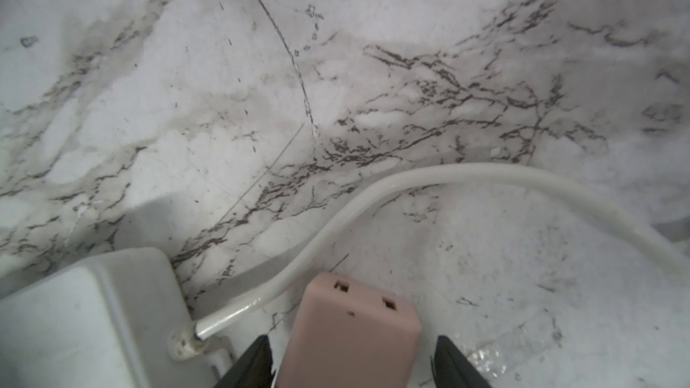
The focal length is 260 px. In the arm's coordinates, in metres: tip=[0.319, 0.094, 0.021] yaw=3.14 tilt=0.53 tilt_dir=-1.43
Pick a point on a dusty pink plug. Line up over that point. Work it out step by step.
Dusty pink plug: at (356, 323)
Spot straight below the gripper: (358, 354)
Gap right in the image ≈ 0.001 m
Gap up in the image ≈ 0.015 m
Image right, in the arm's axes = (cos(yaw), sin(yaw)) = (cos(3.14), sin(3.14)) = (-1.000, 0.002)
Image up, in the arm's axes = (-sin(yaw), cos(yaw)) = (-0.002, -1.000)
Move = gap right × image right + gap up × image up = 0.001 × (-1.000, 0.002) + 0.015 × (-0.002, -1.000) = (-0.001, -0.015) m
New position = tip + move = (0.319, 0.094) + (-0.001, -0.015) = (0.318, 0.079) m
Length of the move = √((-0.001)² + (-0.015)²) = 0.015 m
Already lined up (within 0.02 m)? 0.015 < 0.02, so yes
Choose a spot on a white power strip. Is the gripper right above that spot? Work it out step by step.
White power strip: at (79, 343)
Spot straight below the gripper: (358, 354)
Gap right in the image ≈ -0.088 m
Gap up in the image ≈ 0.008 m
Image right, in the arm's axes = (cos(yaw), sin(yaw)) = (cos(3.14), sin(3.14)) = (-1.000, 0.002)
Image up, in the arm's axes = (-sin(yaw), cos(yaw)) = (-0.002, -1.000)
Move = gap right × image right + gap up × image up = -0.088 × (-1.000, 0.002) + 0.008 × (-0.002, -1.000) = (0.088, -0.008) m
New position = tip + move = (0.319, 0.094) + (0.088, -0.008) = (0.407, 0.086) m
Length of the move = √(0.088² + (-0.008)²) = 0.088 m
Lined up (within 0.02 m)? 0.088 ≥ 0.02, so no
